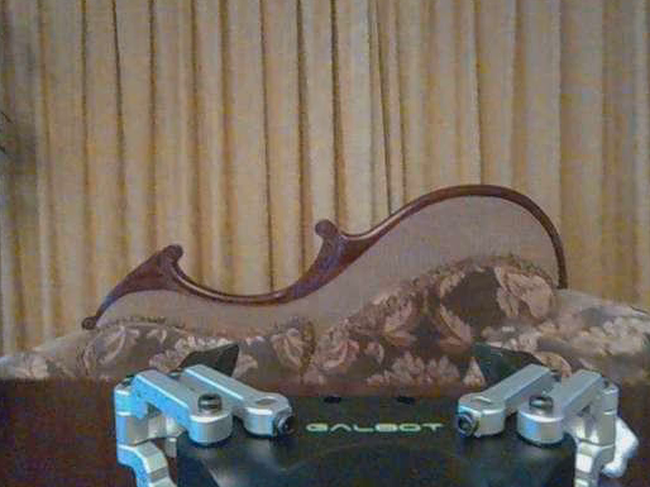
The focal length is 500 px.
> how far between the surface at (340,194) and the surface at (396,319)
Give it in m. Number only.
0.90
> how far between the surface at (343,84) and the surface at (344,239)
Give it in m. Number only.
0.82
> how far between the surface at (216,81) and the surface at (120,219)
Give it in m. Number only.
0.80
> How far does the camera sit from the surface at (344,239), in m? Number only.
1.75
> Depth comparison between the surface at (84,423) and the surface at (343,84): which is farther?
surface at (343,84)
